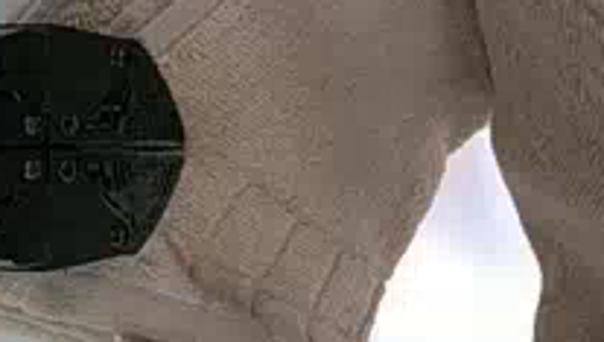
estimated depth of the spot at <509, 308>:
51.8 cm
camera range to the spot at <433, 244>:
39.5 cm
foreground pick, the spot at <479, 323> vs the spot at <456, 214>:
the spot at <456, 214>
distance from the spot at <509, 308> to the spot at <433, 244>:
16.8 cm
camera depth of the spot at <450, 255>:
41.7 cm
